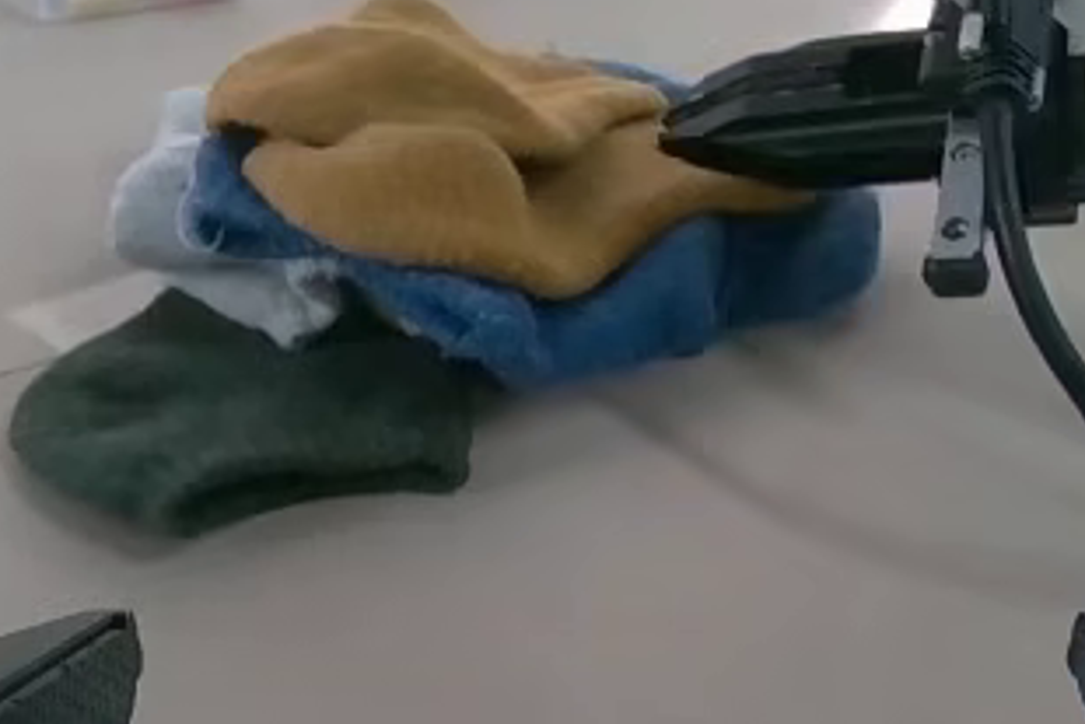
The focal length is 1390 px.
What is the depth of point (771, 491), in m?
0.309
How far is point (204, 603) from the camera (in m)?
0.267
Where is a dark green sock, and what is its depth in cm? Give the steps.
Pixel: (180, 424)
Edges: (21, 397), (467, 441)
Size in the image = sqrt((467 - 21)^2 + (441 - 397)^2) = 448 px
Actual size: about 9.8 cm
Distance from the camera = focal length * actual size / size in the image = 1390 * 9.8 / 448 = 30.4 cm
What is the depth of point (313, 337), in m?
0.311
